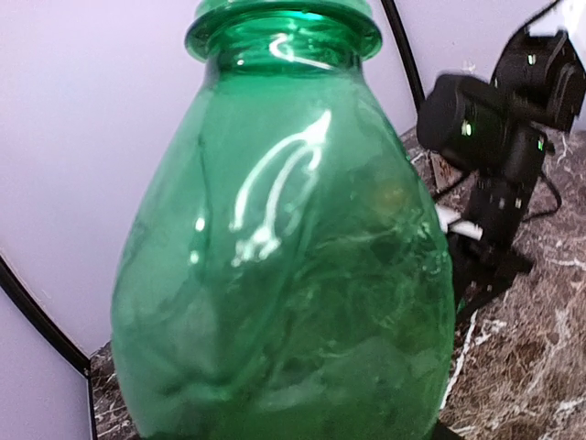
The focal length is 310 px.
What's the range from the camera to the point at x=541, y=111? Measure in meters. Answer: Close to 0.183 meters.
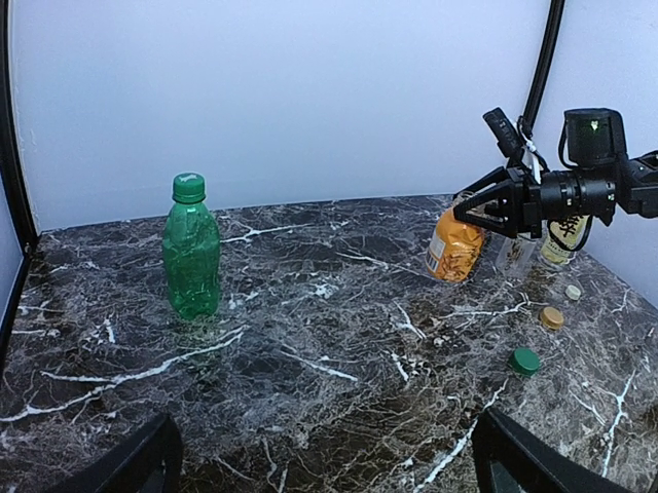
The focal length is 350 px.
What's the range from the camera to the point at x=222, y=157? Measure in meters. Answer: Close to 0.581 meters.
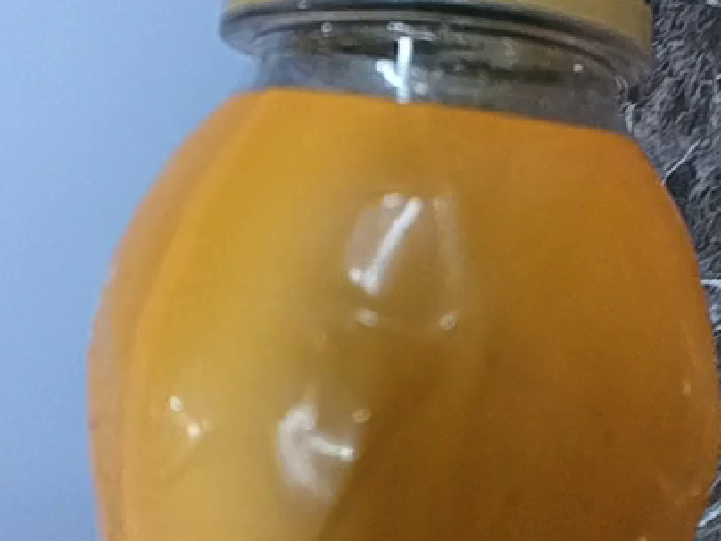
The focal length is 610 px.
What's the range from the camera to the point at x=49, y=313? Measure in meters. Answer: Close to 0.508 meters.
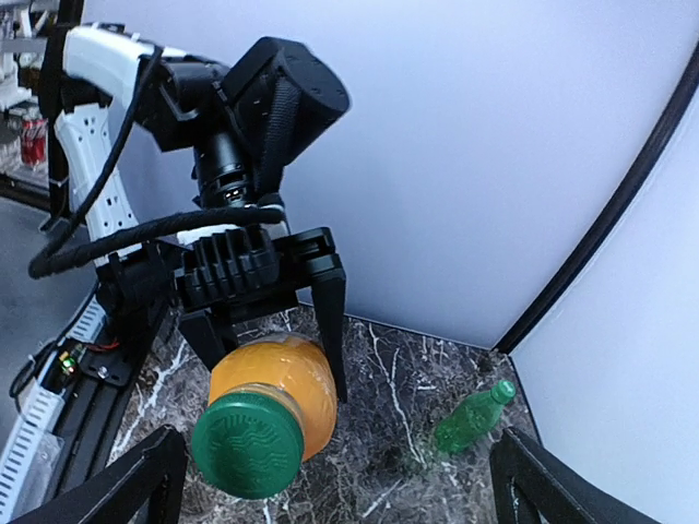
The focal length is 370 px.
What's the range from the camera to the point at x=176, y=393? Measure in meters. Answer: Close to 0.443 meters.
